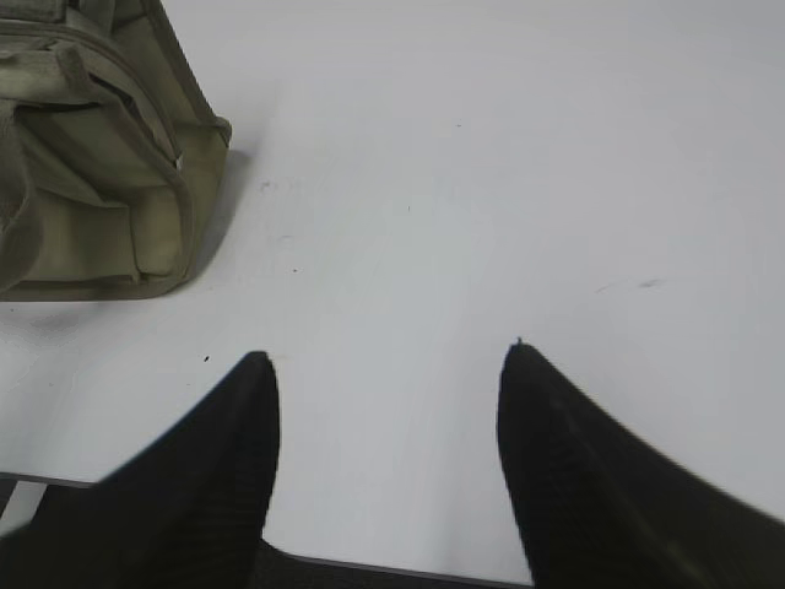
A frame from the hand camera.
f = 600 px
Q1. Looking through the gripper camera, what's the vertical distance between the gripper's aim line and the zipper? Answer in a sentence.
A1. In the end effector frame, the vertical misalignment between the approach axis and the zipper is 5.7cm up.

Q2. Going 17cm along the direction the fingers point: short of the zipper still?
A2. yes

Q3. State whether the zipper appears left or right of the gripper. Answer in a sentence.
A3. With respect to the fingers, the zipper is located on the left.

